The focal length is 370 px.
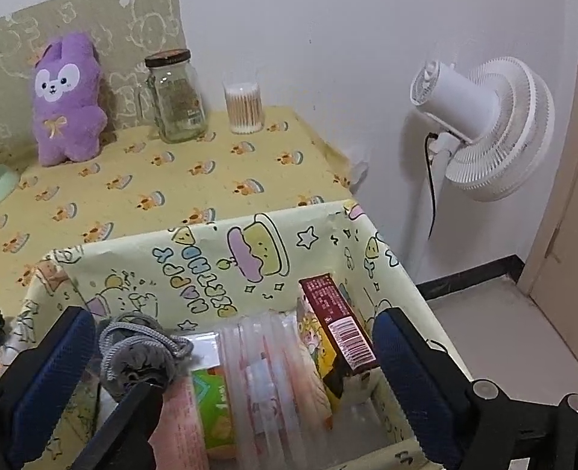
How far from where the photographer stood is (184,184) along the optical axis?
44.0 centimetres

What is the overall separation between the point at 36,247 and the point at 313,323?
0.330 meters

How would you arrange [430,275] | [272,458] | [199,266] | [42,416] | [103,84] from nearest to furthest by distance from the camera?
[42,416] < [272,458] < [199,266] < [103,84] < [430,275]

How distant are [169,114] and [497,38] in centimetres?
75.6

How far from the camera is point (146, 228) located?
0.372 metres

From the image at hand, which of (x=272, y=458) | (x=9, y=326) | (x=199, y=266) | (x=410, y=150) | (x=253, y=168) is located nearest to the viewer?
(x=272, y=458)

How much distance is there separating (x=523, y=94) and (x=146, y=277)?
2.086 feet

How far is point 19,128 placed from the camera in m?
0.559

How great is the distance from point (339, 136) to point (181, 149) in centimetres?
35.5

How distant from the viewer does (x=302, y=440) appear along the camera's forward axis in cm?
16.0

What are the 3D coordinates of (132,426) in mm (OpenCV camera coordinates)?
(-41, 54, 86)

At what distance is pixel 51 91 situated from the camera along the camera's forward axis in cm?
46.8

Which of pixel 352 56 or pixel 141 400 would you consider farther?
pixel 352 56

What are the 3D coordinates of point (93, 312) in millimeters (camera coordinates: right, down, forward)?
(-126, 53, 215)

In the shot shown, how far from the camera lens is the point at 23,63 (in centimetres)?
49.2

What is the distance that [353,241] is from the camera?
21.6 cm

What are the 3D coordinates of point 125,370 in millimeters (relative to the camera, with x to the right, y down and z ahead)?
(-83, 72, 171)

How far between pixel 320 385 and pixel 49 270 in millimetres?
166

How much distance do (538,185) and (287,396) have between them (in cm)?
116.8

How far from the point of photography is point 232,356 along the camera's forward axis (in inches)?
7.58

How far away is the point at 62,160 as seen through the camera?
0.526m

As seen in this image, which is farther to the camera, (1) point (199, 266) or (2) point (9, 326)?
(2) point (9, 326)

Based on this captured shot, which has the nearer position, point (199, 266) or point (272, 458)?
point (272, 458)
